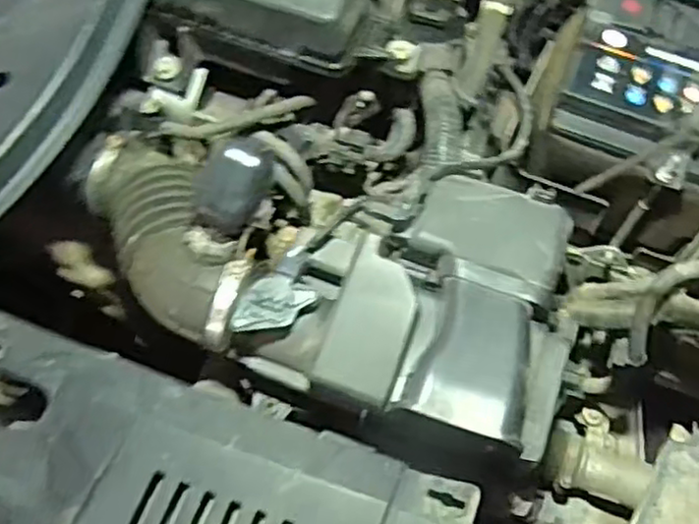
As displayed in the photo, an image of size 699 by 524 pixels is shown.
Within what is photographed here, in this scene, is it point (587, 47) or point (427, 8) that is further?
point (427, 8)

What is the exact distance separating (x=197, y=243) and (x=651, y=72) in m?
0.390

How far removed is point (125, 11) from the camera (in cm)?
56.8

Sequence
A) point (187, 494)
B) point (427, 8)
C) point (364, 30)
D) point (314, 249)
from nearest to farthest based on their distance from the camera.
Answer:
1. point (187, 494)
2. point (314, 249)
3. point (364, 30)
4. point (427, 8)

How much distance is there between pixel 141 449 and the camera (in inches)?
19.48

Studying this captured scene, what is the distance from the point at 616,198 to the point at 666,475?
9.64 inches

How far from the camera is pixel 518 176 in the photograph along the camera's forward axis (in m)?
0.608

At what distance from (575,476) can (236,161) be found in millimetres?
490

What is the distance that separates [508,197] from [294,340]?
20.0cm

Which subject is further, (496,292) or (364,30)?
(364,30)

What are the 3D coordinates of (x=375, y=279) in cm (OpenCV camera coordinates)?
(2.0, 1.2, 50.2)

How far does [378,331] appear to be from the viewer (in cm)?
49.5

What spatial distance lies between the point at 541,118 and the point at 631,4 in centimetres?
12.4

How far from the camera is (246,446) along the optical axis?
0.493 m

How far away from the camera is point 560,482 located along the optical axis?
2.382 ft

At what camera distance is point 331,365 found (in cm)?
49.6

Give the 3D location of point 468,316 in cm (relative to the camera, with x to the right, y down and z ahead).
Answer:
(8.6, 3.8, 48.8)

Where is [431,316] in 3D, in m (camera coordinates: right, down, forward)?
(0.062, 0.039, 0.509)

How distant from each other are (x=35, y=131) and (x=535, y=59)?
450mm

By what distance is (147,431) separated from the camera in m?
0.498

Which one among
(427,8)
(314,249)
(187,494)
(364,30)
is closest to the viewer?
(187,494)

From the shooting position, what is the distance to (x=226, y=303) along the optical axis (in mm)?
521
